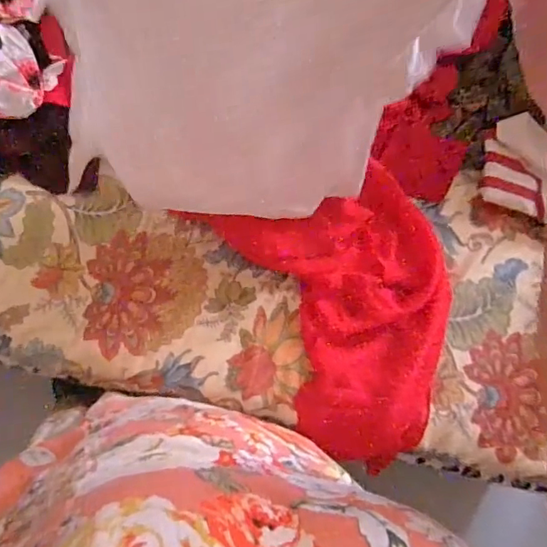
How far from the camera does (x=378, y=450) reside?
734 mm

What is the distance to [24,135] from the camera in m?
0.66

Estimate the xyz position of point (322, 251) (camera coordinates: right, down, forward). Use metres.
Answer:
(0.065, -0.033, 0.727)

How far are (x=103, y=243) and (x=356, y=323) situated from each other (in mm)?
388

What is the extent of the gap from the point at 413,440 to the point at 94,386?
478 millimetres

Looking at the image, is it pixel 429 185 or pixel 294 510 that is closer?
pixel 294 510

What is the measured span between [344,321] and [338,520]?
0.49 metres

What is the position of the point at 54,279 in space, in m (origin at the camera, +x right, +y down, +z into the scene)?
(-0.318, 0.009, 0.658)

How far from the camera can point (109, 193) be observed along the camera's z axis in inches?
27.56

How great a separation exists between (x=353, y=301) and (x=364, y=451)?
21.2 cm

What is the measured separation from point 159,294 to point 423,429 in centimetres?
42.4

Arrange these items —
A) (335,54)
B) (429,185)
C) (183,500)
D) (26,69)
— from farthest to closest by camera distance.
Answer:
1. (429,185)
2. (26,69)
3. (335,54)
4. (183,500)

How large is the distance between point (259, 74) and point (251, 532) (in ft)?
1.12

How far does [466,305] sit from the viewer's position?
0.80 m

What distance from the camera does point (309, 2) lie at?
33.0cm

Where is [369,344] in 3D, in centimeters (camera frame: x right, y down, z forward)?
(13.0, 10.1, 73.9)

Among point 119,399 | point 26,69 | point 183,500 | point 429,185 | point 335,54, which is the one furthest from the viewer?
point 429,185

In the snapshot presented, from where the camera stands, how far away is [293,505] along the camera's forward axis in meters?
0.26

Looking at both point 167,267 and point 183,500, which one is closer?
point 183,500

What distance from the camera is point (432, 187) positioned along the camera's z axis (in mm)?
816

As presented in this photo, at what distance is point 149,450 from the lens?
1.060 ft

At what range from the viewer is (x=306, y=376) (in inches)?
28.36
